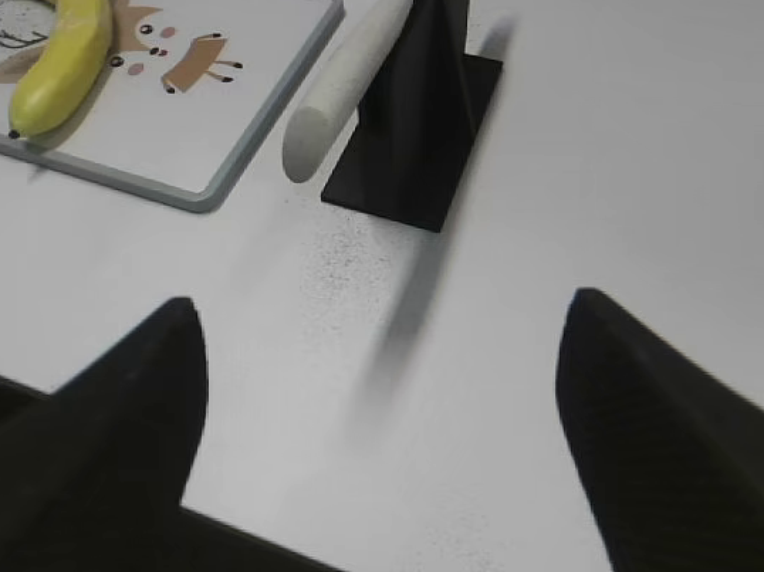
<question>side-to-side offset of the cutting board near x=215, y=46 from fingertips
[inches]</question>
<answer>left: 5 in</answer>
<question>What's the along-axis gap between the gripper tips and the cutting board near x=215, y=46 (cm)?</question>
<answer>42 cm</answer>
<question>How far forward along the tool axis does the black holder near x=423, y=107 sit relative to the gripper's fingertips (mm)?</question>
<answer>297 mm</answer>
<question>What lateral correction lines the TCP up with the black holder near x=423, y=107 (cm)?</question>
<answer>right: 3 cm</answer>
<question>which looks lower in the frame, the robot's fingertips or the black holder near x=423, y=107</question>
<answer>the robot's fingertips</answer>
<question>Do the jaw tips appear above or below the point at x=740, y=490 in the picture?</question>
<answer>above</answer>
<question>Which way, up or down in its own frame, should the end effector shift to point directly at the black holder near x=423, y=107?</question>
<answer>down</answer>
